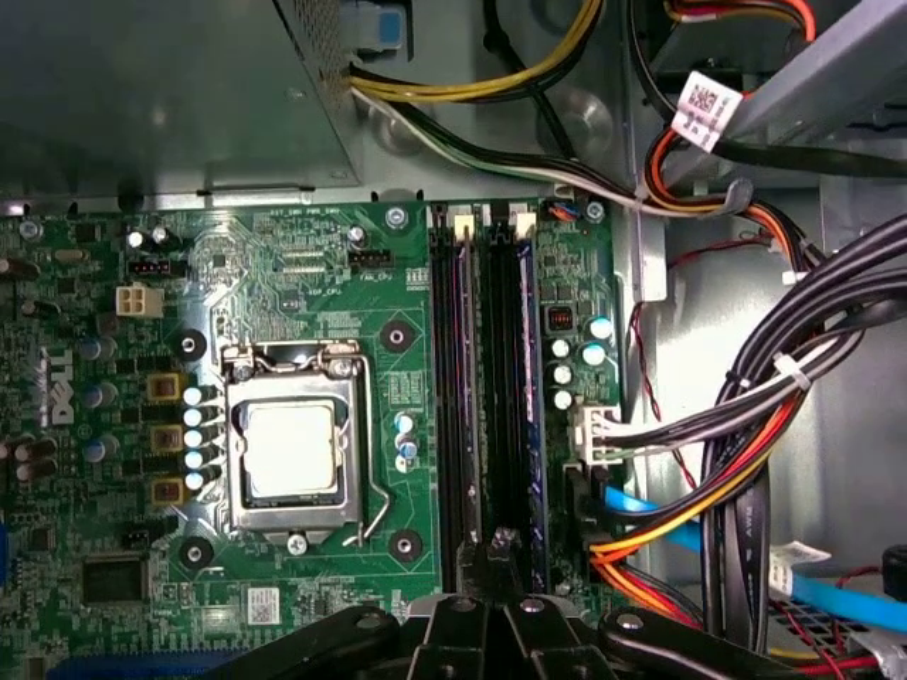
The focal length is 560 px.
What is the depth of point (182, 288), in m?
0.204
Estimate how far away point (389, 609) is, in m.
0.201
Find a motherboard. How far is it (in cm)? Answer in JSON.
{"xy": [384, 284], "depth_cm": 20.5}
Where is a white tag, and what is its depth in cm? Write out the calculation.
Position in the image: (702, 104)
Edge pixels: (680, 100), (726, 124)
Apparent size = √((726 − 680)² + (124 − 100)²) = 52 px
Actual size ≈ 1.3 cm
Distance = focal length × actual size / apparent size = 560 × 1.3 / 52 = 14.0 cm
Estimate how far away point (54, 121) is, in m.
0.149
